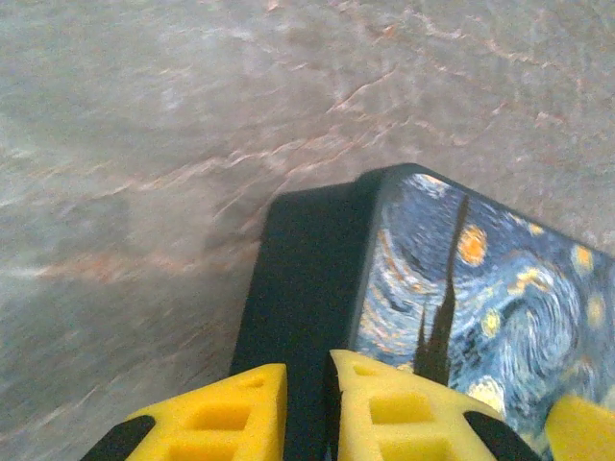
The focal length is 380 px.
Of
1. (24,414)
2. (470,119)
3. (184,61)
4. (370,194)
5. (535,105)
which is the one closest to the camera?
(370,194)

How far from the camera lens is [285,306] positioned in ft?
0.409

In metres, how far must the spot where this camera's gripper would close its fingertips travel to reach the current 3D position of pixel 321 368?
0.005

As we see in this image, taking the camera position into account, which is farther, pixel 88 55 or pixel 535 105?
pixel 535 105

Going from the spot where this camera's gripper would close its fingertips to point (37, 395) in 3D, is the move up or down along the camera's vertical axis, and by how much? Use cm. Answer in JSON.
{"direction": "down", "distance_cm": 1.9}

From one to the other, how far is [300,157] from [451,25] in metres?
0.134

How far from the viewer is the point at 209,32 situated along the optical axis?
15.0cm

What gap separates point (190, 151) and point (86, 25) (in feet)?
0.176

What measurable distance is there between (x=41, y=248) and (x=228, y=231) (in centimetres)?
6.4

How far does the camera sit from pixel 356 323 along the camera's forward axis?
0.307 ft

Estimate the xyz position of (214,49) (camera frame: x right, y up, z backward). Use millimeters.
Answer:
(-36, 73, -151)

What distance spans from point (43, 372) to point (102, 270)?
37 mm

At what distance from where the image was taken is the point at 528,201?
0.858 ft

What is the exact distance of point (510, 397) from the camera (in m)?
0.125

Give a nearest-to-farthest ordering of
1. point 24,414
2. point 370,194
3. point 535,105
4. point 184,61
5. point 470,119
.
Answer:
1. point 370,194
2. point 24,414
3. point 184,61
4. point 470,119
5. point 535,105

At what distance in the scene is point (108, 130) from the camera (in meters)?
0.133

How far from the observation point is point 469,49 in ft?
0.751

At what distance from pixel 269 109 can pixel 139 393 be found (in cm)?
12.5

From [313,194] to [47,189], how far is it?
0.089 meters

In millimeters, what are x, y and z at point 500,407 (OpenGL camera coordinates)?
(65, -58, -123)

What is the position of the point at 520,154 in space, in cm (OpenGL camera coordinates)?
(14.8, 5.3, -25.6)

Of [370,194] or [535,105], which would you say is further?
[535,105]

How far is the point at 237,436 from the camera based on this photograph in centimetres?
5.9

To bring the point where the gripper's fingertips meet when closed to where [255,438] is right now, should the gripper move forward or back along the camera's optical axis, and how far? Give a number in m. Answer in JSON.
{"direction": "back", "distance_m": 0.035}

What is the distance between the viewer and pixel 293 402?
10.2 centimetres

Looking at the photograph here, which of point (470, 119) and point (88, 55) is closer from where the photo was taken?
point (88, 55)

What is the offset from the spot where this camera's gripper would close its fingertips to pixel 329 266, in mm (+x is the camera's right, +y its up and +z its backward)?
(6, 25, -15)
